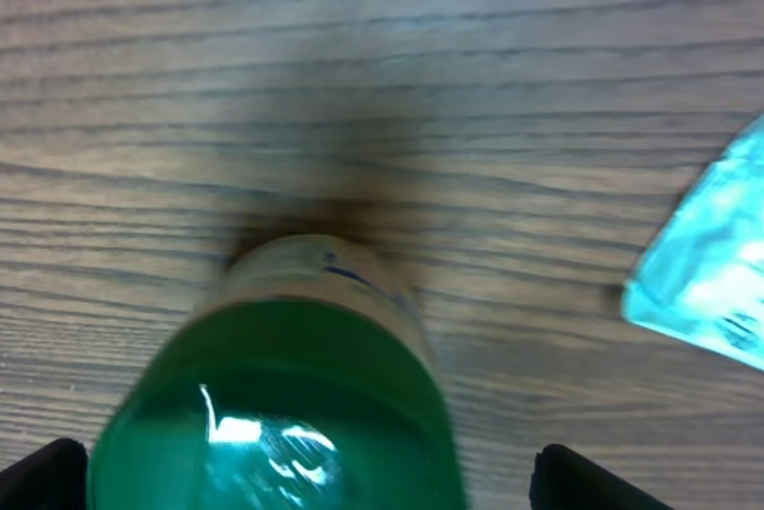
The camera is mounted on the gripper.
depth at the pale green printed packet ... 0.131 meters
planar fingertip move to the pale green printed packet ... 0.106 meters right / 0.016 meters up
